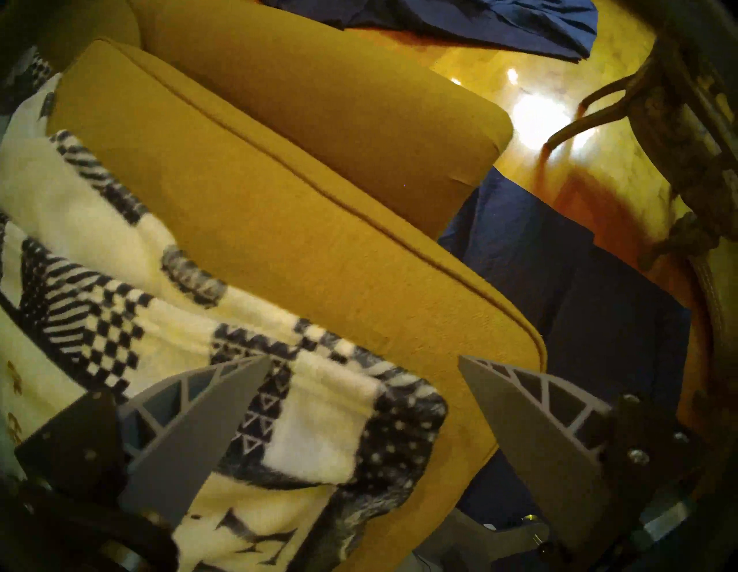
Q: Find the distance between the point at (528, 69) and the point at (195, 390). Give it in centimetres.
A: 155 cm
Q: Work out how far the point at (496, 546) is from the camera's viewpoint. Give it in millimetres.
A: 643 mm
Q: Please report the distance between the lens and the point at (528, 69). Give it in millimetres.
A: 1026 mm
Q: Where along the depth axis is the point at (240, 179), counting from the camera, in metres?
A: 0.22 m
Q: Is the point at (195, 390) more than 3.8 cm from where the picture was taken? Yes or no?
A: yes
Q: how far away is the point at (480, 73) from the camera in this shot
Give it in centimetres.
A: 102 cm
